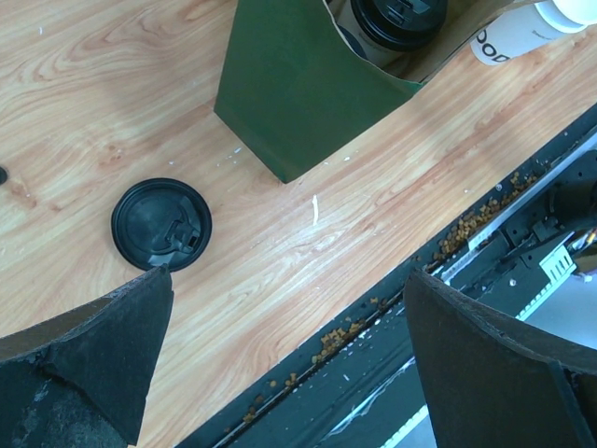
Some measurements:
direct distance the bag located at (290,85)–the loose black lid located at (160,224):
20.5 cm
distance camera to the loose black lid located at (160,224):
38.9 cm
the bag located at (290,85) depth value:
25.5 cm
